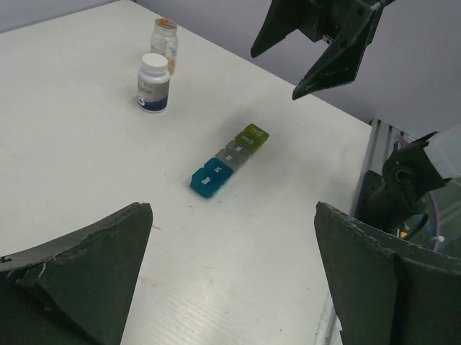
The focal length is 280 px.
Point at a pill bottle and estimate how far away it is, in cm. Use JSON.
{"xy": [153, 75], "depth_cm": 43.4}
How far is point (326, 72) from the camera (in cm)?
32.8
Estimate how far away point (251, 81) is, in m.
0.629
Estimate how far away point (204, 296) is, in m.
0.320
